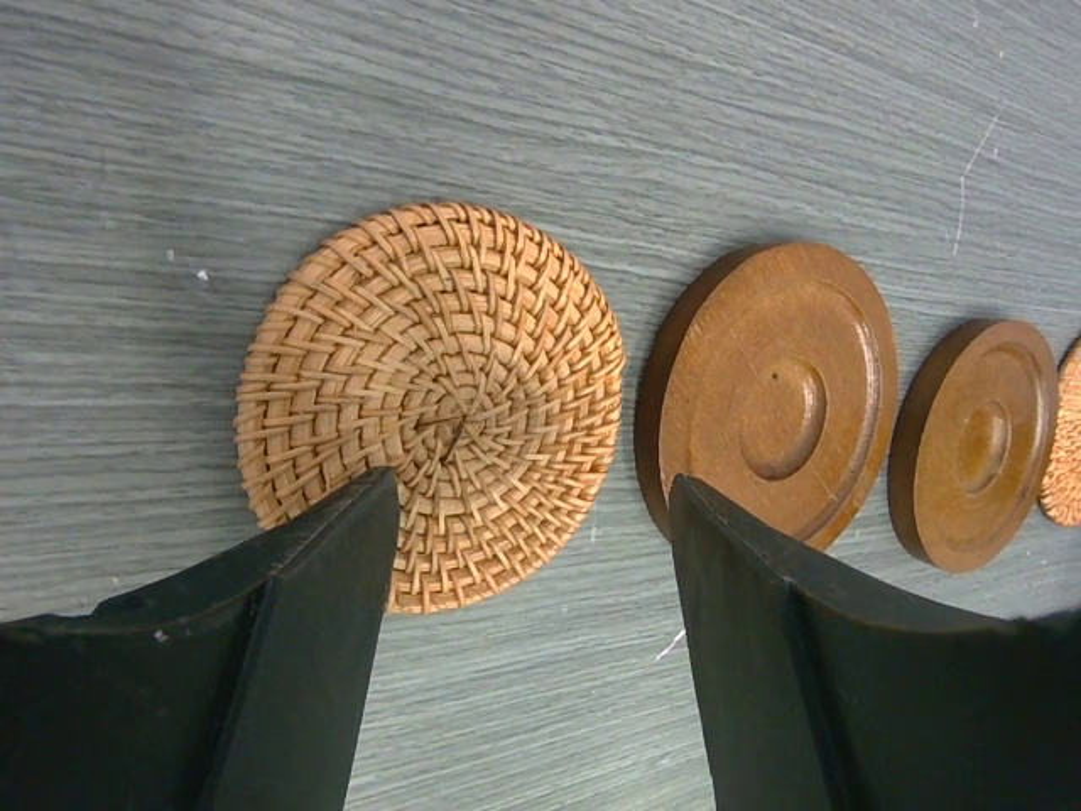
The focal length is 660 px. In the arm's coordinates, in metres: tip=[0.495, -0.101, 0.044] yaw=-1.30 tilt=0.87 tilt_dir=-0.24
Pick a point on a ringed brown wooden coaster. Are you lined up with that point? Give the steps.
Ringed brown wooden coaster: at (973, 431)
Going straight down, the gripper lands at: (496, 468)
Offset right in the image: about 0.226 m
Offset up in the image: about -0.010 m (measured parallel to the ground, though from here the point appears above the landing spot)
Image right, in the arm's axes = (cos(yaw), sin(yaw)) = (cos(-1.30), sin(-1.30)) = (0.267, -0.964)
Image up, in the arm's axes = (-sin(yaw), cos(yaw)) = (0.964, 0.267)
Move = offset right * image right + offset up * image up = 0.226 * (0.267, -0.964) + (-0.010) * (0.964, 0.267) = (0.051, -0.221) m
Target = tip + move = (0.495, -0.101) + (0.051, -0.221) = (0.546, -0.322) m
Distance to move = sqrt(0.051^2 + (-0.221)^2) = 0.227 m
Lined up (within 0.02 m)? 0.227 >= 0.02, so no
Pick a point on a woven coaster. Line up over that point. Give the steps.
Woven coaster: at (441, 345)
Going straight down, the gripper lands at: (496, 468)
Offset right in the image: about -0.015 m
Offset up in the image: about 0.031 m
Image right, in the arm's axes = (cos(yaw), sin(yaw)) = (cos(-1.30), sin(-1.30)) = (0.267, -0.964)
Image up, in the arm's axes = (-sin(yaw), cos(yaw)) = (0.964, 0.267)
Move = offset right * image right + offset up * image up = -0.015 * (0.267, -0.964) + 0.031 * (0.964, 0.267) = (0.026, 0.023) m
Target = tip + move = (0.495, -0.101) + (0.026, 0.023) = (0.521, -0.078) m
Distance to move = sqrt(0.026^2 + 0.023^2) = 0.035 m
Lined up already (within 0.02 m)? 0.035 >= 0.02, so no
